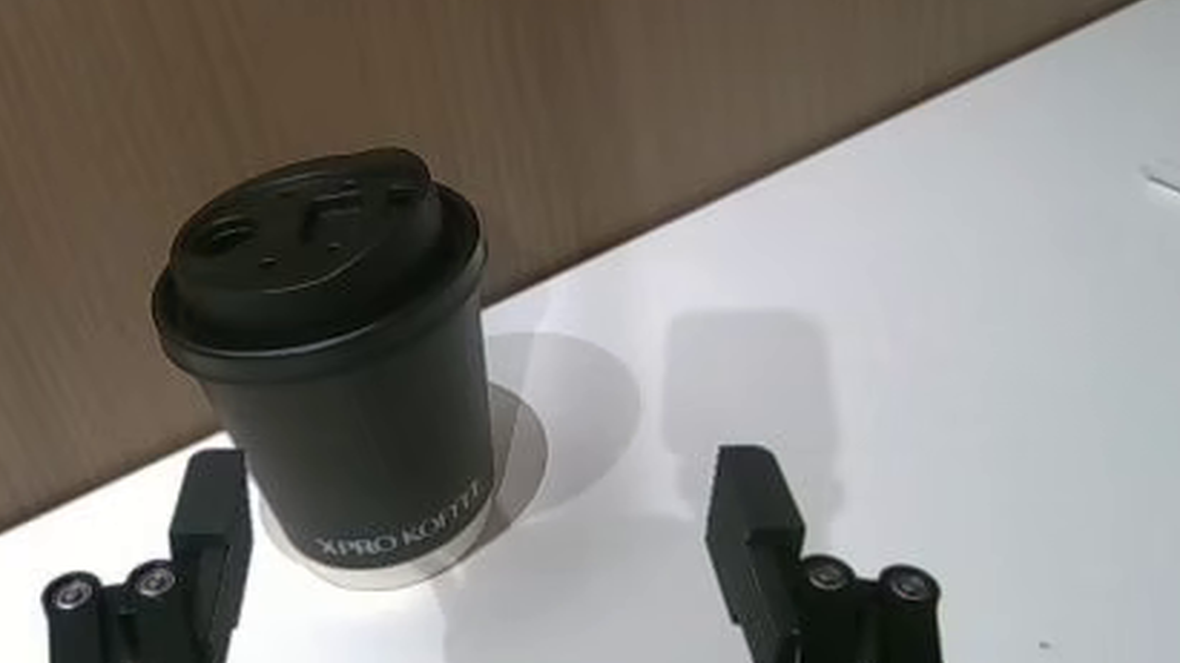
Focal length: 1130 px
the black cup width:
7.5 cm
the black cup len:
11.5 cm
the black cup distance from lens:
26.5 cm
